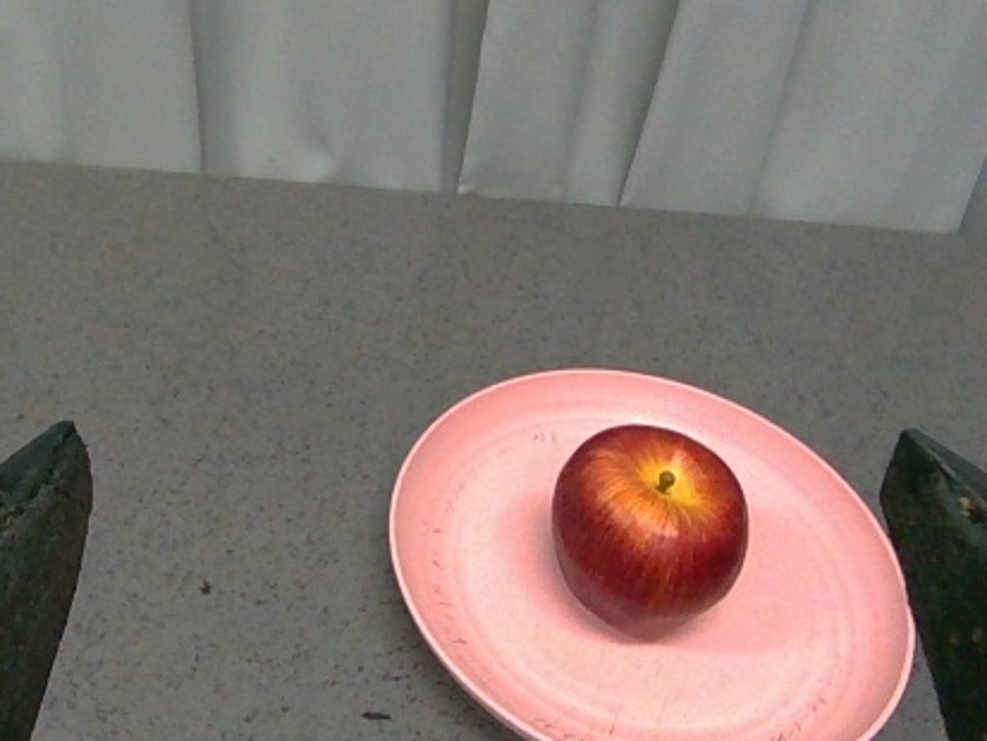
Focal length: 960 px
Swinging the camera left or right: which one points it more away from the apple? Left.
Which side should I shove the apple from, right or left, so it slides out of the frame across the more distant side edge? Right.
